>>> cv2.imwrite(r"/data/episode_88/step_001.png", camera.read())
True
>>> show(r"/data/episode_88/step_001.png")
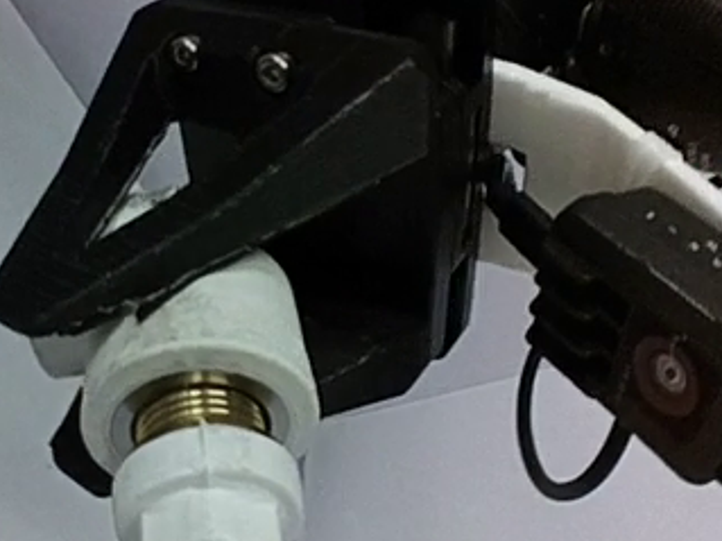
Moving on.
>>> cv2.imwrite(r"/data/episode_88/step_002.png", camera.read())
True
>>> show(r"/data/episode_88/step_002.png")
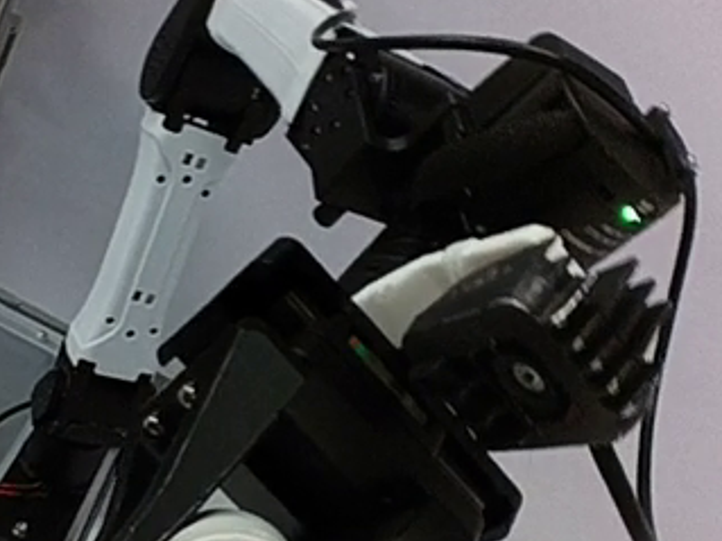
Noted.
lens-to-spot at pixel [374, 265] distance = 267 mm
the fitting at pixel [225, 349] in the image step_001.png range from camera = 110 mm
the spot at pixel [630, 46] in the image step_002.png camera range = 677 mm
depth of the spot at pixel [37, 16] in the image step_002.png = 665 mm
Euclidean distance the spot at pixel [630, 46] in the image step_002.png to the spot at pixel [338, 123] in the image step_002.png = 480 mm
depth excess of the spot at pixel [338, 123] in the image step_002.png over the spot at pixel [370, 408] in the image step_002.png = 115 mm
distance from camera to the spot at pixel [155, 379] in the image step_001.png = 110 mm
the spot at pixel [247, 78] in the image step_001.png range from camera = 137 mm
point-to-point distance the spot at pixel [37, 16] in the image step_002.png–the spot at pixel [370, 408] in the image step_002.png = 628 mm
